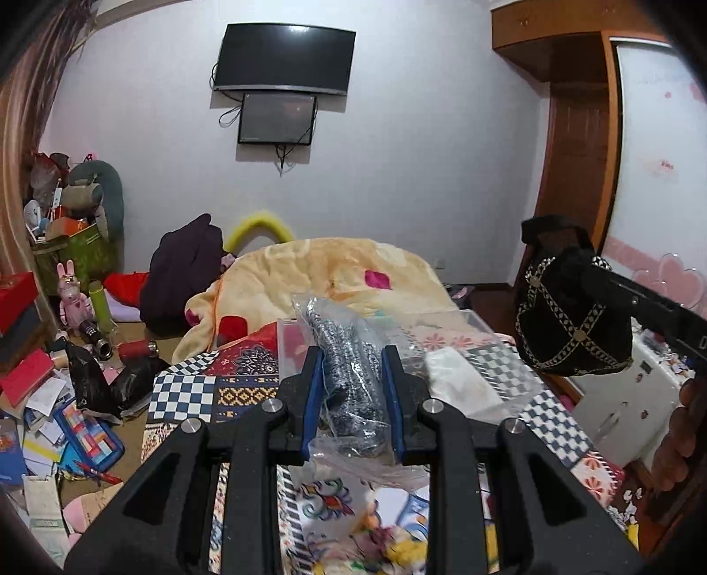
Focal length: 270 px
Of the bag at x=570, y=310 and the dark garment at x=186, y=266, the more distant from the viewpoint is the dark garment.
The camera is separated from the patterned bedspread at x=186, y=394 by 0.257m.
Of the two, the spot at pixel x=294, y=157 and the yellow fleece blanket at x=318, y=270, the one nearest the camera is the yellow fleece blanket at x=318, y=270.
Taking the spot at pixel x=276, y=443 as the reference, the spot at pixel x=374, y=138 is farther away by 1.373m.
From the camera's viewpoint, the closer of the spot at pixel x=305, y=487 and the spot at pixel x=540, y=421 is the spot at pixel x=305, y=487.
